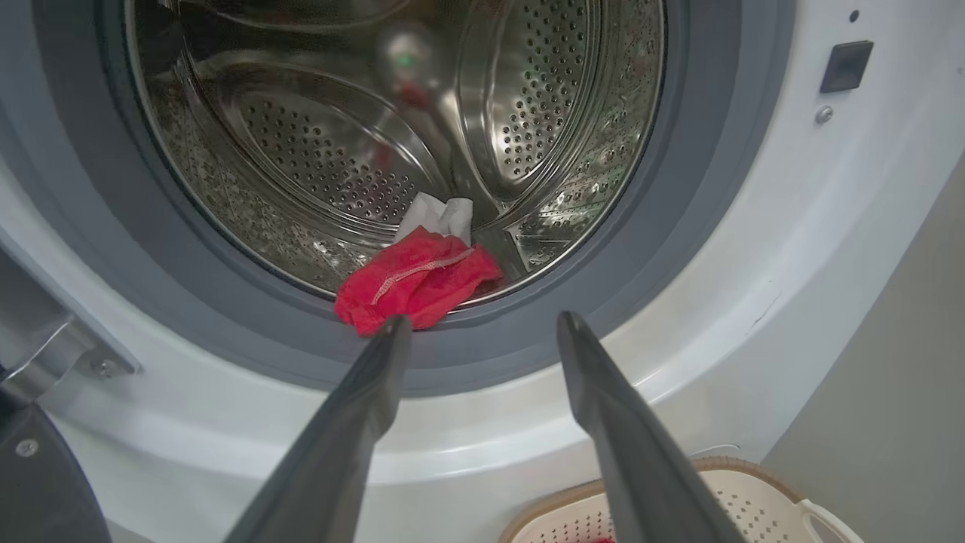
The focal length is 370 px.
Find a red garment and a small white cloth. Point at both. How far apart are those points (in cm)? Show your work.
Red garment: pixel (424, 274), depth ≈ 30.7 cm
Small white cloth: pixel (440, 217), depth ≈ 44.7 cm
Difference in the image plane ≈ 6.4 cm
Depth difference = 44.7 - 30.7 = 14.0 cm
Distance = √(difference in the image plane² + depth difference²) = √(6.4² + 14.0²) = 15.4 cm
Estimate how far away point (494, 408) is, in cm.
28.4
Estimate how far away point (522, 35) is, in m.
0.44
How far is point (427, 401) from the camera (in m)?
0.27
